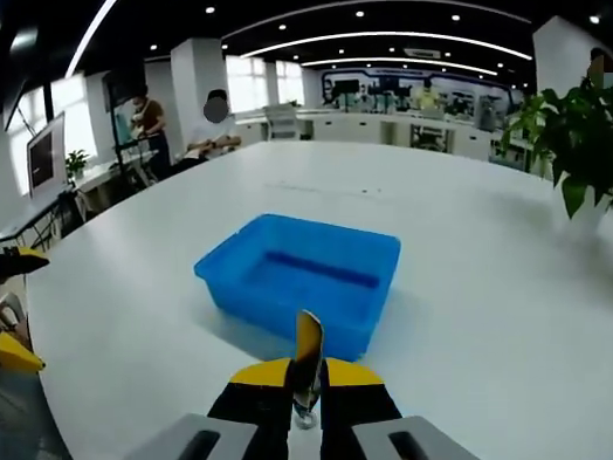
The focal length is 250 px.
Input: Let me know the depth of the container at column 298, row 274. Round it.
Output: about 11 in
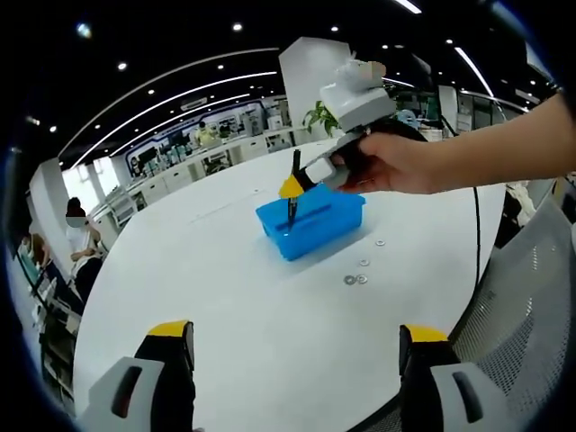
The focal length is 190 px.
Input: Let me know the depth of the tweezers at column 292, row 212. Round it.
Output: about 10 in
